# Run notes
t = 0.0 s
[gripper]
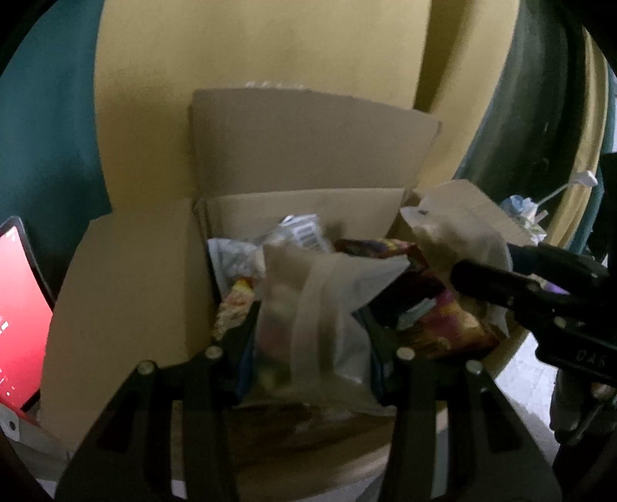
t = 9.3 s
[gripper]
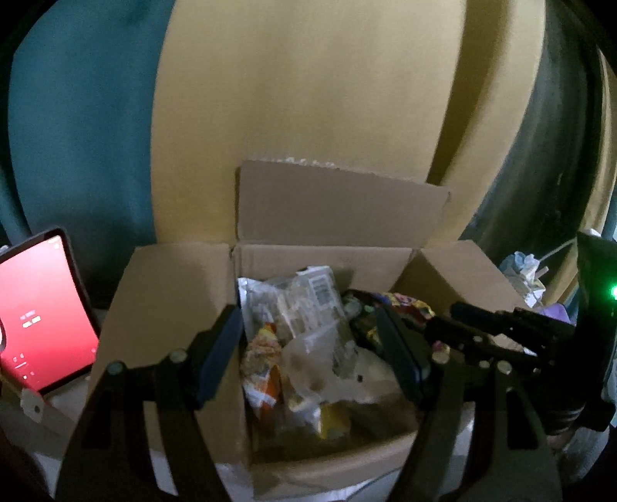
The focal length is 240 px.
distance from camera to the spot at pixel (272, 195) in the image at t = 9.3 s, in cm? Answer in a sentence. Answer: Judging by eye, the spot at pixel (272, 195) in the image at t = 9.3 s is 22.7 cm from the camera.
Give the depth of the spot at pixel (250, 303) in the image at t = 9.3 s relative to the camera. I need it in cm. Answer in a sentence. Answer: From the lens, the spot at pixel (250, 303) in the image at t = 9.3 s is about 27.5 cm away.
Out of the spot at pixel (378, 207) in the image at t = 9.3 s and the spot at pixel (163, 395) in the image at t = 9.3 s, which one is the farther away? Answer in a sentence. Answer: When the spot at pixel (378, 207) in the image at t = 9.3 s and the spot at pixel (163, 395) in the image at t = 9.3 s are compared by camera distance, the farther is the spot at pixel (378, 207) in the image at t = 9.3 s.
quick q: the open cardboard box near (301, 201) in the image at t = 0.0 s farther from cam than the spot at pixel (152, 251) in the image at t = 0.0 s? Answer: Yes
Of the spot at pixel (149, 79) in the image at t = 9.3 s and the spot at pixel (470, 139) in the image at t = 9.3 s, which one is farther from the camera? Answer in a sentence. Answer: Comparing the spot at pixel (149, 79) in the image at t = 9.3 s and the spot at pixel (470, 139) in the image at t = 9.3 s, the more distant object is the spot at pixel (470, 139) in the image at t = 9.3 s.
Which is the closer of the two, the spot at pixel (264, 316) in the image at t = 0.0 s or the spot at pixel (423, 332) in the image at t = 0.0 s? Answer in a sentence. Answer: Between the spot at pixel (423, 332) in the image at t = 0.0 s and the spot at pixel (264, 316) in the image at t = 0.0 s, the nearer to the camera turns out to be the spot at pixel (264, 316) in the image at t = 0.0 s.
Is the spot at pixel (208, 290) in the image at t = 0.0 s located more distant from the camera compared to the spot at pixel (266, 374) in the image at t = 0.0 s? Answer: Yes
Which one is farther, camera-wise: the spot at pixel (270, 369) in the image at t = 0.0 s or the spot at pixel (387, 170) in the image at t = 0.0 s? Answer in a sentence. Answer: Given the spot at pixel (270, 369) in the image at t = 0.0 s and the spot at pixel (387, 170) in the image at t = 0.0 s, the farther one from the lens is the spot at pixel (387, 170) in the image at t = 0.0 s.
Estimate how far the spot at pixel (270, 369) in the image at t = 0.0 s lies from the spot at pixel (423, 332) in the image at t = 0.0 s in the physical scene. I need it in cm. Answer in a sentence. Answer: In the real scene, the spot at pixel (423, 332) in the image at t = 0.0 s and the spot at pixel (270, 369) in the image at t = 0.0 s are separated by 19.3 cm, point to point.
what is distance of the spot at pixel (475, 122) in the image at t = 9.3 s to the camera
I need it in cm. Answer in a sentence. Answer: The z-distance from the camera to the spot at pixel (475, 122) in the image at t = 9.3 s is 19.7 cm.
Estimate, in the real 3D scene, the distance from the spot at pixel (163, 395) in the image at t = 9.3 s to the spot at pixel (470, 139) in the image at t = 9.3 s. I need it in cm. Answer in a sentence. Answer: The distance of the spot at pixel (163, 395) in the image at t = 9.3 s from the spot at pixel (470, 139) in the image at t = 9.3 s is about 34.3 cm.
